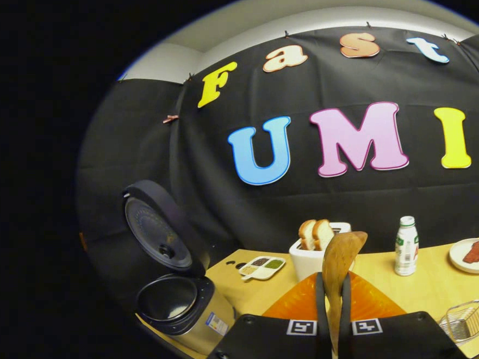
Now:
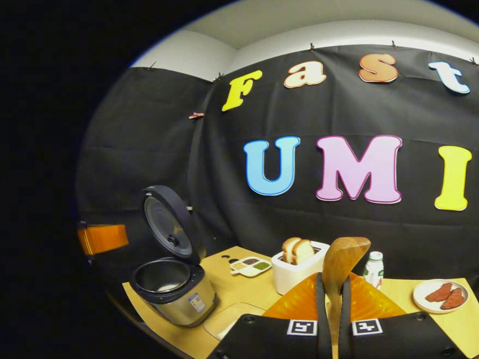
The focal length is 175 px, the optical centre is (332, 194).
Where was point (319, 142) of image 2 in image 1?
[312, 118]
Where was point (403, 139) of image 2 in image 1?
[398, 104]
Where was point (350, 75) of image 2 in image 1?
[332, 53]
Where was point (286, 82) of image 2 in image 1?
[265, 67]
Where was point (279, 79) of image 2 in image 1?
[257, 66]
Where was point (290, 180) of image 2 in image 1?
[286, 162]
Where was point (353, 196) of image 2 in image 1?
[358, 166]
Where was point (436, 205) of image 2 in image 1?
[444, 165]
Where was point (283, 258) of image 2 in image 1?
[302, 246]
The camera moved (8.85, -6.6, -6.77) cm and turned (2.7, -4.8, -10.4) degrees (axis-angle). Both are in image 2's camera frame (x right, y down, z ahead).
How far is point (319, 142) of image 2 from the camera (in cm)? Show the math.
In image 1: (312, 118)
Lens distortion: too large to triangulate
Estimated depth ≈ 71.3 cm
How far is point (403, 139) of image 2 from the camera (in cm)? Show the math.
In image 1: (398, 104)
Lens distortion: too large to triangulate
Estimated depth ≈ 63.2 cm
